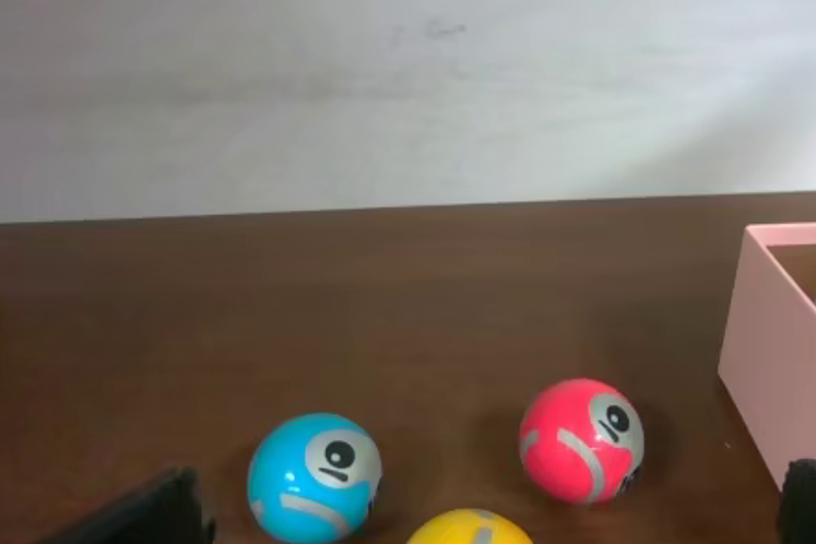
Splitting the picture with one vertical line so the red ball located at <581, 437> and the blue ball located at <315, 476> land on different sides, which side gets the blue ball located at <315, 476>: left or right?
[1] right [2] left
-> 2
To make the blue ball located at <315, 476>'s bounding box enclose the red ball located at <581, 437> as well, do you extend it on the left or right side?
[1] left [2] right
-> 2
